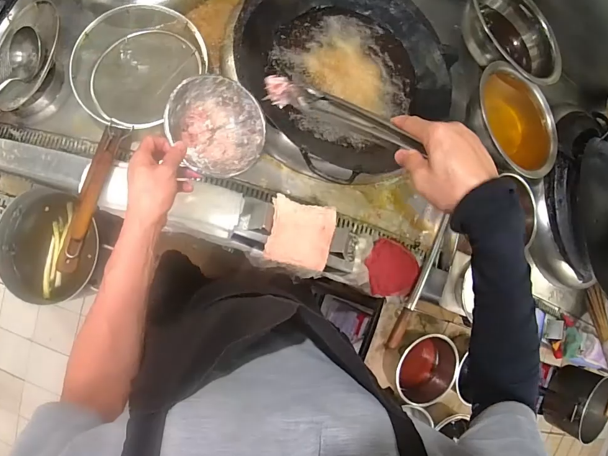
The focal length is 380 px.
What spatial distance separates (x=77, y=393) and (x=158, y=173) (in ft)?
0.966

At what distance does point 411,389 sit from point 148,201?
2.111 ft

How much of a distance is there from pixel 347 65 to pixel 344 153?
0.192 metres

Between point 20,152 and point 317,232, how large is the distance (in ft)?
2.188

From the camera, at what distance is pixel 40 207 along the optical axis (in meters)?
0.855

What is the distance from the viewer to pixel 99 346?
38.3 cm

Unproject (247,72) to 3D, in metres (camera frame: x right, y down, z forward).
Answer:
(-0.097, -0.314, 0.718)

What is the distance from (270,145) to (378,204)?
27.8 cm

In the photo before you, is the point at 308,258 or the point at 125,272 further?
the point at 308,258

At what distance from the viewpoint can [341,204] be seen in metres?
0.854

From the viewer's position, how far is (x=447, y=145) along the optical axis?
35.6 centimetres

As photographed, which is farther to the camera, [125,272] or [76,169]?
[76,169]

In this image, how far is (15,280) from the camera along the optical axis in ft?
2.678

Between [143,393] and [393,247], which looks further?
[393,247]

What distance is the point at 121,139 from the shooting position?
694 mm

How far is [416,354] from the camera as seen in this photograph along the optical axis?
0.893m

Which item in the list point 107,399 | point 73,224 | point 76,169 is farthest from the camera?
point 76,169

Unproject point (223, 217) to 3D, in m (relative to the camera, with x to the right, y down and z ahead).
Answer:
(-0.150, -0.019, 0.707)

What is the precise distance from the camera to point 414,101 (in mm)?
795

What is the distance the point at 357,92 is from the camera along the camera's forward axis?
2.449 feet

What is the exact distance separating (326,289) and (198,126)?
647 millimetres

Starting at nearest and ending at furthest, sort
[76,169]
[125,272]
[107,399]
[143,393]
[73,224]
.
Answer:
[143,393] < [107,399] < [125,272] < [73,224] < [76,169]

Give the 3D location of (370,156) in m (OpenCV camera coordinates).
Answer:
(0.141, -0.147, 0.778)
